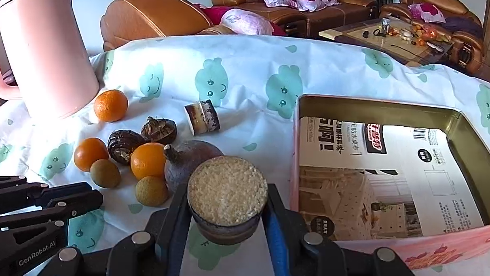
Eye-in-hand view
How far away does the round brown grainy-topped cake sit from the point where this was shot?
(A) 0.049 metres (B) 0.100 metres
(B) 0.100 metres
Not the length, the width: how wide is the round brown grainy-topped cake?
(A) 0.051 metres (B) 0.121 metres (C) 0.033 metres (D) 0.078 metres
(C) 0.033 metres
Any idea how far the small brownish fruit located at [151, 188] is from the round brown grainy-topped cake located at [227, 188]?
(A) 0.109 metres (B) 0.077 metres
(A) 0.109 metres
